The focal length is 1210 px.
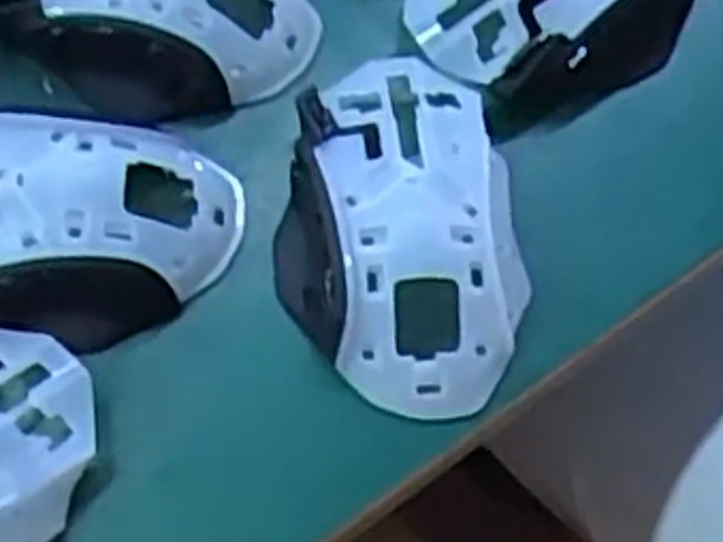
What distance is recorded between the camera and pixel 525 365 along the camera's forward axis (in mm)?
374

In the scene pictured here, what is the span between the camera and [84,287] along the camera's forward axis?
361 millimetres

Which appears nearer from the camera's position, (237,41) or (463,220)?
(463,220)

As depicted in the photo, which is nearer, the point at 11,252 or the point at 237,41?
the point at 11,252

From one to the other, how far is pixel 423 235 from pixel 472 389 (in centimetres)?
4.9

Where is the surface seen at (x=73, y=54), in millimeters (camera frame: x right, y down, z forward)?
(-97, -73, 405)

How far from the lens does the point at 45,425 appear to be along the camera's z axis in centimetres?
34.6

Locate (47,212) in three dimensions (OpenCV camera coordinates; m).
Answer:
(-0.093, -0.017, 0.359)

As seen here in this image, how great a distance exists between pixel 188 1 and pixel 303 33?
0.043 m

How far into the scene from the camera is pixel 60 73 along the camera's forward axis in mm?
411

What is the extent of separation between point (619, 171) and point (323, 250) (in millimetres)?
111

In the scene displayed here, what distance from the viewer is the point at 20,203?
1.183ft

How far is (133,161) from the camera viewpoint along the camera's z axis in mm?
378

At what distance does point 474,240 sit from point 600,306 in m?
0.052

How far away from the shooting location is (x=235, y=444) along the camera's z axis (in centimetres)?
37.3

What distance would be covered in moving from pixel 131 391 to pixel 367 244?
8.5 cm

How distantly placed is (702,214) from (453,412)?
111mm

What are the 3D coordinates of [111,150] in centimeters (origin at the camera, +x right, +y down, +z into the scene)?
(-7.7, -3.7, 37.3)

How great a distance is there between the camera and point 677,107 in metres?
0.421

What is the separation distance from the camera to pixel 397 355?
360 mm
